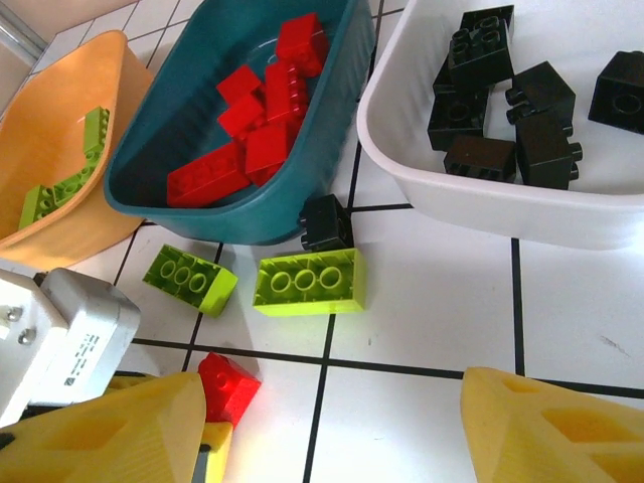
Of the two objects the black brick at pixel column 327, row 222 and the label at pixel column 86, row 347, the closer one to the fingertips is the label.
the label at pixel column 86, row 347 is the destination; in depth from the camera, the green brick at pixel column 309, row 283 goes closer
direction to move the green brick at pixel column 309, row 283 to reach the label at pixel column 86, row 347, left or right: left
